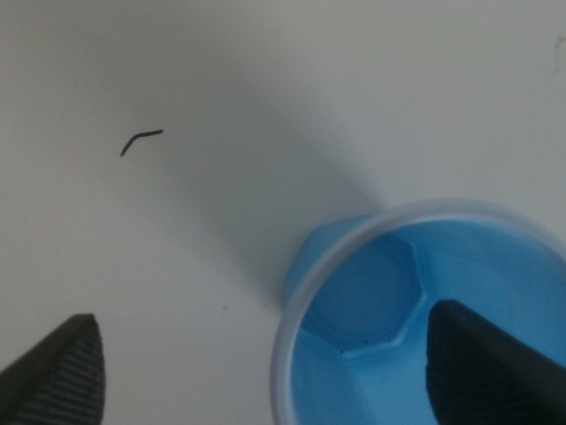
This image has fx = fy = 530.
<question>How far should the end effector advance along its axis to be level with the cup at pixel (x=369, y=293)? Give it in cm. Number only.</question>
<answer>6.2</answer>
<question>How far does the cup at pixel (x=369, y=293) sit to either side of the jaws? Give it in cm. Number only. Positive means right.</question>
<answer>+3.6</answer>
